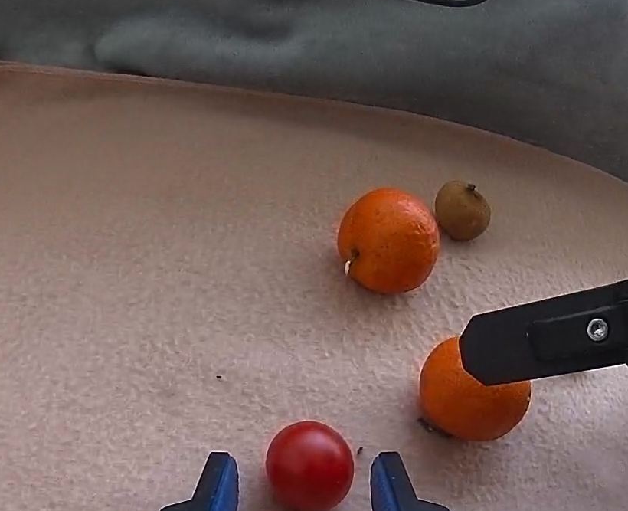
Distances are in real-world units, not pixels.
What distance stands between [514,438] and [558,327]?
73mm

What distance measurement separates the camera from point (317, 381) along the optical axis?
0.493ft

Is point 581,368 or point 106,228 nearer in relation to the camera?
point 581,368

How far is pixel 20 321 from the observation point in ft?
0.447

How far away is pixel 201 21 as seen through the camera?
243mm

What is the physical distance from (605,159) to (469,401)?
0.302 m

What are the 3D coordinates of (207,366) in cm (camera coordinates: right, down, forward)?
(-3.4, 3.5, 14.4)

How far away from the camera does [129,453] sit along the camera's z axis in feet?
0.378

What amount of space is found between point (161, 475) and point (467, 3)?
0.816ft

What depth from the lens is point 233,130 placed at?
0.248 m

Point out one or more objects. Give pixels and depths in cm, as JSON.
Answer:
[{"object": "pink blanket", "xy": [47, 296], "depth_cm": 14.6}, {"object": "small red tomato", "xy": [309, 466], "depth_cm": 10.9}]

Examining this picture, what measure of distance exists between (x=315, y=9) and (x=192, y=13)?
0.226ft

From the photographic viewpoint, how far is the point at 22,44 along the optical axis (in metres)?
0.229

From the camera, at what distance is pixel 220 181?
0.702 feet

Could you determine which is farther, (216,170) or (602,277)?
(602,277)

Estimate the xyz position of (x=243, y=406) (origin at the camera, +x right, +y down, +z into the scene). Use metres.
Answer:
(-0.022, 0.045, 0.137)

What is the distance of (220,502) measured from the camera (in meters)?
0.089

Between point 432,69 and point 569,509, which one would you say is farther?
point 432,69
